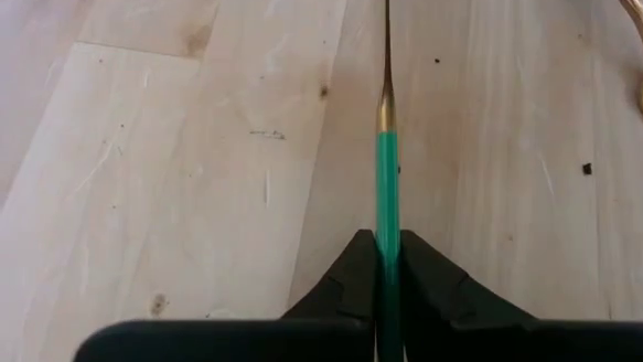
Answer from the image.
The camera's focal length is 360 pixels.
Question: depth from camera for the teal-handled utensil at pixel (390, 294)
Answer: approx. 9.2 centimetres

Question: I'd like to know the vertical offset, gripper frame, from my fingers' line to the teal-handled utensil at pixel (390, 294).
Answer: down: 0.2 centimetres

